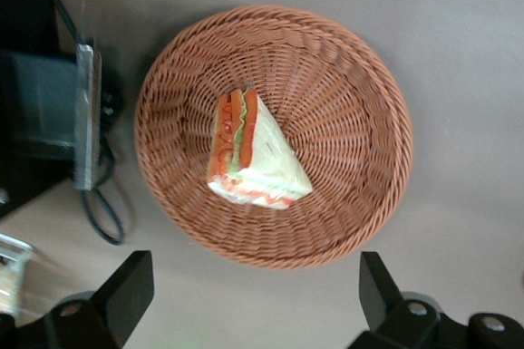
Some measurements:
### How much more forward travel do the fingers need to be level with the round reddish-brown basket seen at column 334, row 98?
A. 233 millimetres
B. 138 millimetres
A. 233 millimetres

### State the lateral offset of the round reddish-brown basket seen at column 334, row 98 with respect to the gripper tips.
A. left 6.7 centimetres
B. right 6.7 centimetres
B. right 6.7 centimetres

